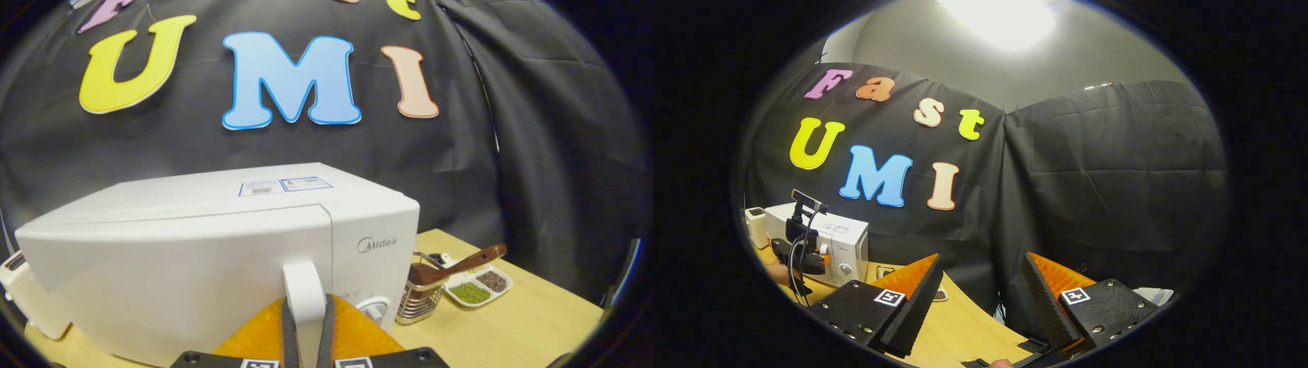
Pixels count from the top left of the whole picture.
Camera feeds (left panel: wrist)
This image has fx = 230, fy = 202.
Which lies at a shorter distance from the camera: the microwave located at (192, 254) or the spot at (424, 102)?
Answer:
Pretty sure it's the microwave located at (192, 254).
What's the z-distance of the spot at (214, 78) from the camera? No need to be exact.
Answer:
I'd estimate 44 cm.
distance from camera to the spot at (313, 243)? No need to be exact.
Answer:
I'd say 14 cm.
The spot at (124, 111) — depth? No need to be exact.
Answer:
Looks like 35 cm.
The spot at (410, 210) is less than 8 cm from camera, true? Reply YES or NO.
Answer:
NO
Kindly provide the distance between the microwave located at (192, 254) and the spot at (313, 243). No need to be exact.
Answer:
My estimate is 8 cm.
